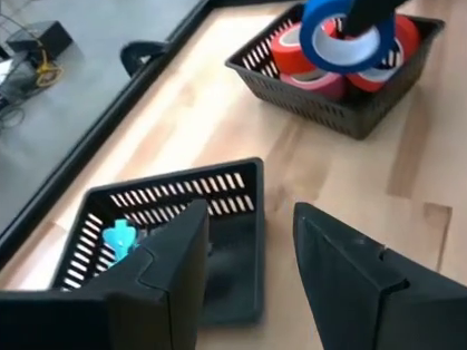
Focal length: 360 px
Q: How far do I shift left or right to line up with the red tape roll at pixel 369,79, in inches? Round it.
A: 4 right
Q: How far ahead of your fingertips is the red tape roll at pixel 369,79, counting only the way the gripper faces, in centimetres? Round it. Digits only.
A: 20
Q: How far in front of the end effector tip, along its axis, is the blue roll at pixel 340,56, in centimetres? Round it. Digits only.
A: 17
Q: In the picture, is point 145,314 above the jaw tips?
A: no
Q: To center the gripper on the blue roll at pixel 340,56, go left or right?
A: right
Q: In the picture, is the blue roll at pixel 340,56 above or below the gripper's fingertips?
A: above
